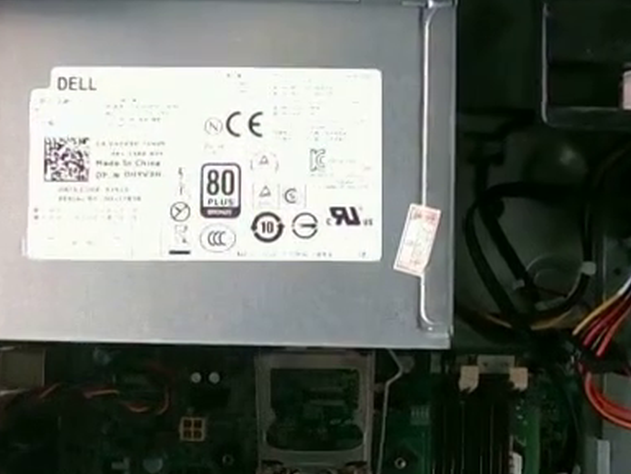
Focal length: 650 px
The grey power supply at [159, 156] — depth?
about 14.4 centimetres
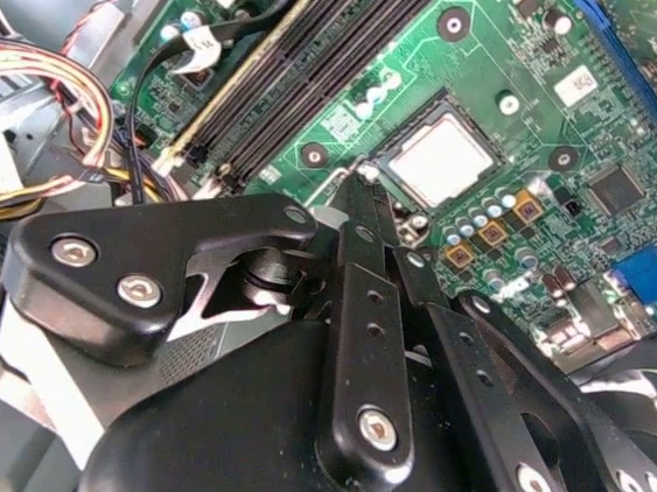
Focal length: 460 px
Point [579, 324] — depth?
about 24.0 centimetres
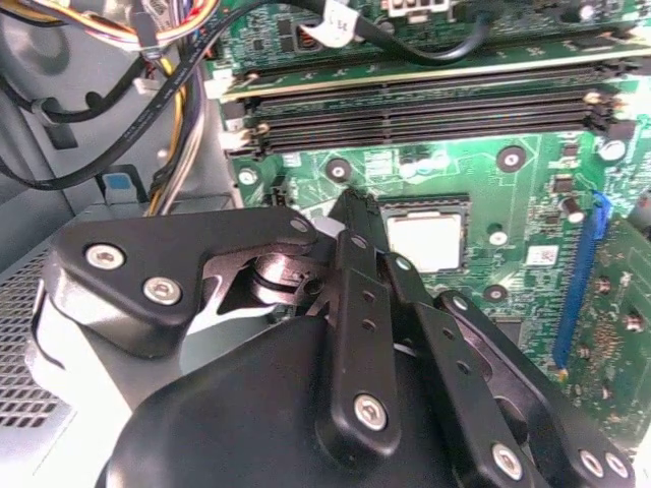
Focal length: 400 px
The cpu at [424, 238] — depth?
about 19.3 centimetres
